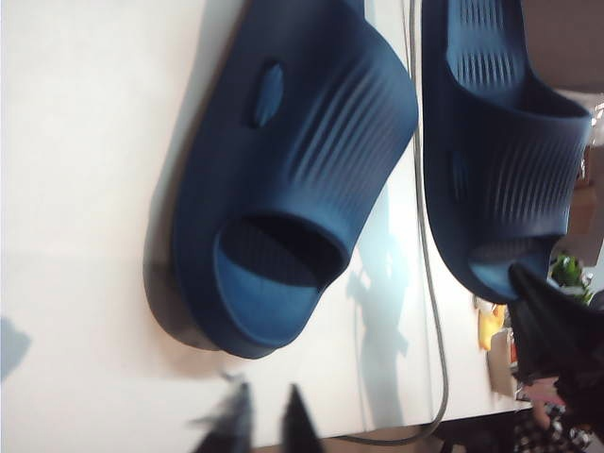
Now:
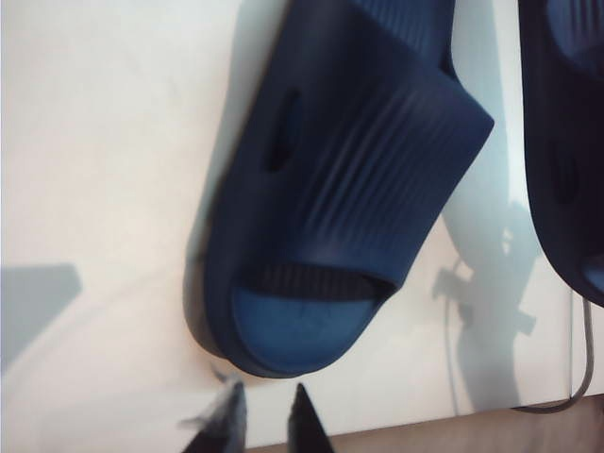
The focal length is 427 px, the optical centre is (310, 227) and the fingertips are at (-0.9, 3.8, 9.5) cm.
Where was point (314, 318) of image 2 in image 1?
[273, 295]
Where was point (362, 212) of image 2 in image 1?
[337, 175]
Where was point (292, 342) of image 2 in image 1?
[259, 314]
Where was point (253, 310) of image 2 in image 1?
[228, 273]
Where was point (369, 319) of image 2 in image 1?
[314, 304]
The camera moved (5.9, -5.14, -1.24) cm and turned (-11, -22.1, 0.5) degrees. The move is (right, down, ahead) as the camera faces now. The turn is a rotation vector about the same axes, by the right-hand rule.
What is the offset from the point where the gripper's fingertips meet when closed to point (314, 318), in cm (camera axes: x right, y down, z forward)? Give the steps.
In image 1: (273, 295)
Lens distortion: small
With the camera's turn undone = (273, 295) rotated by (11, 22.1, -0.5) degrees = (442, 212)
Shift in x = 442 - 314 = 128 px
Pixels from centre = 442 - 310 = 132 px
Depth = (focal length × move right - pixels from centre × move ahead) / shift = (427 × 5.9 - 132 × (-1.24)) / 128 = (2519.3 - (-163.68)) / 128 = 2682.98 / 128 = 21.0 cm
Right of the camera = (x - centre x) × depth / focal length = (314 - 310) × 21.0 / 427 = 0.2 cm
Down from the camera = (y - centre y) × depth / focal length = (318 - 227) × 21.0 / 427 = 4.5 cm
From the fingertips = (right, down, depth) - fingertips = (0.2, 4.5, 21.0) - (-0.9, 3.8, 9.5) = (1.1, 0.7, 11.5) cm
Is that point where the fingertips would close? no
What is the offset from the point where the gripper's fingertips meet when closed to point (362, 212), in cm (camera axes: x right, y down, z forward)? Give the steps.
In image 1: (337, 175)
Lens distortion: small
With the camera's turn undone = (337, 175) rotated by (11, 22.1, -0.5) degrees = (521, 76)
Shift in x = 521 - 362 = 159 px
Pixels from centre = 521 - 310 = 211 px
Depth = (focal length × move right - pixels from centre × move ahead) / shift = (427 × 5.9 - 211 × (-1.24)) / 159 = (2519.3 - (-261.64)) / 159 = 2780.94 / 159 = 17.5 cm
Right of the camera = (x - centre x) × depth / focal length = (362 - 310) × 17.5 / 427 = 2.1 cm
Down from the camera = (y - centre y) × depth / focal length = (212 - 227) × 17.5 / 427 = -0.6 cm
From the fingertips = (right, down, depth) - fingertips = (2.1, -0.6, 17.5) - (-0.9, 3.8, 9.5) = (3.0, -4.4, 8.0) cm
Is that point where the fingertips would close? no
